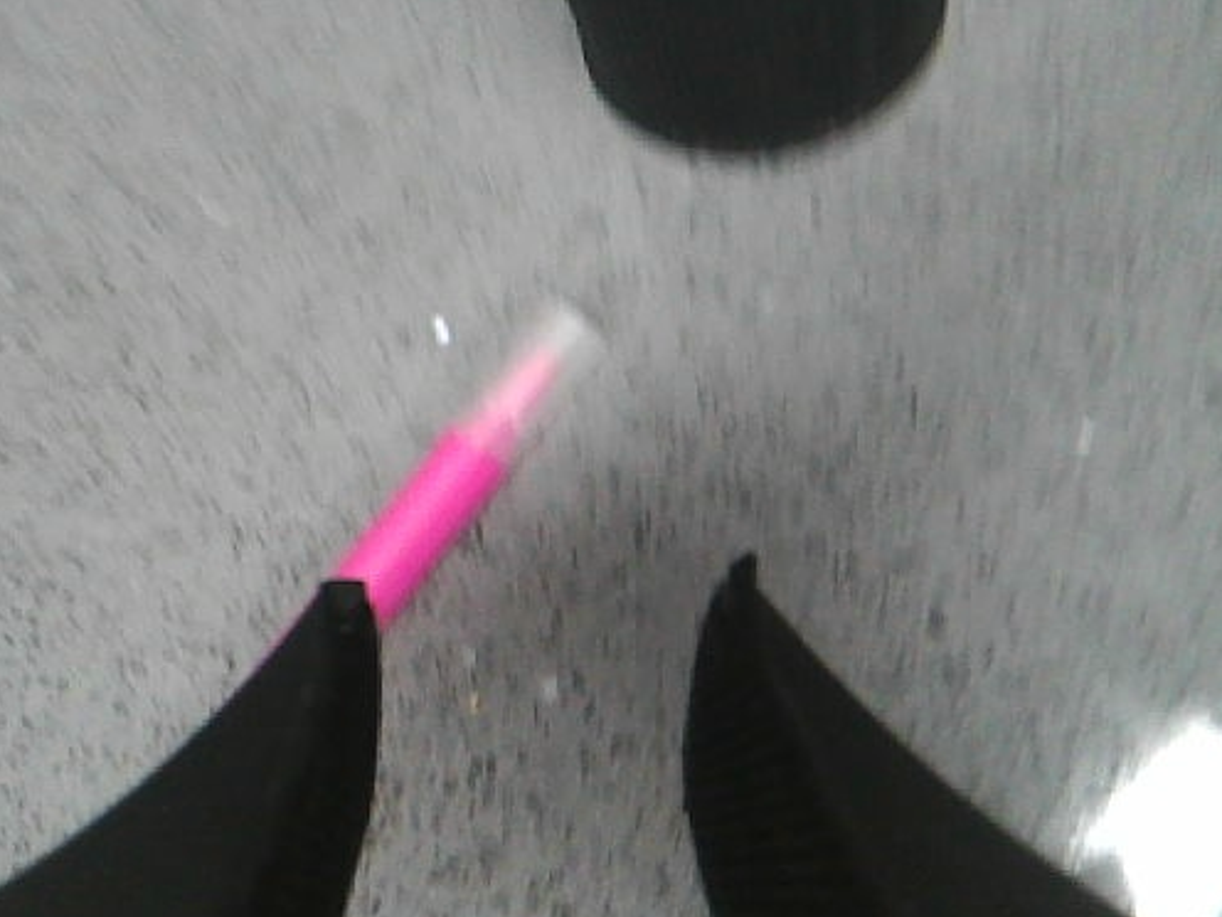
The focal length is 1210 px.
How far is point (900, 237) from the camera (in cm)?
24.6
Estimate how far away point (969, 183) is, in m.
0.245
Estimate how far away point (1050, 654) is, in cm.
21.6
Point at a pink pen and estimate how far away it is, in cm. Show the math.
Pixel: (464, 472)
Opposite edges: (441, 439), (500, 487)
Span in the image = sqrt((500 - 441)**2 + (487 - 439)**2) = 76 px
Physical span ~ 1.6 cm
Distance from the camera = focal length * physical span / span in the image = 1210 * 1.6 / 76 = 25.5 cm
